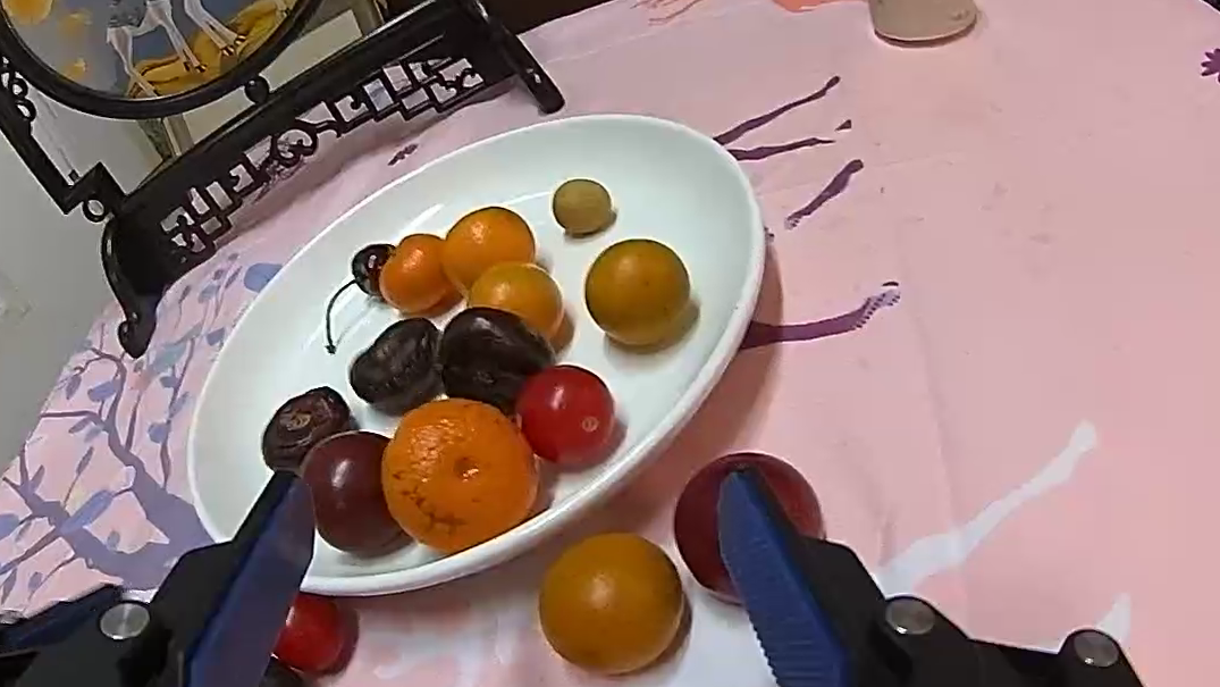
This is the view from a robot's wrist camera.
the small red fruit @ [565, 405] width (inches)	1.1
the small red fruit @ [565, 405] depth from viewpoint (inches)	7.9
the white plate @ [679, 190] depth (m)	0.283
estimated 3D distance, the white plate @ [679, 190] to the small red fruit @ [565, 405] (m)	0.123
